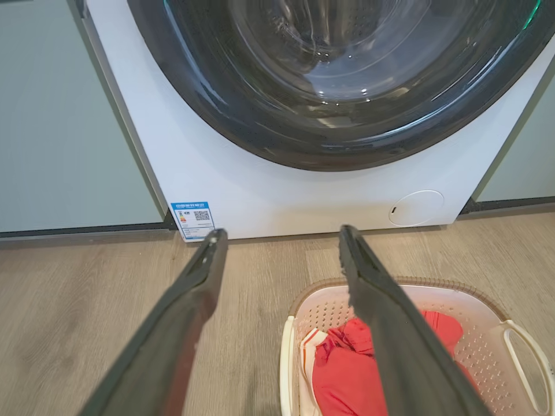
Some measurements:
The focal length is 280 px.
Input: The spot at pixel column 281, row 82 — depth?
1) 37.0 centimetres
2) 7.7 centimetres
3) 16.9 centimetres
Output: 1
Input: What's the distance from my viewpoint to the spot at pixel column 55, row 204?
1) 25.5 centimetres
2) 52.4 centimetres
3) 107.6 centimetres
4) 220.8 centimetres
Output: 2
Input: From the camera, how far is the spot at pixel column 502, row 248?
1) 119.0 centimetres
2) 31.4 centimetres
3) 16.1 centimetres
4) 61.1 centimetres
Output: 4
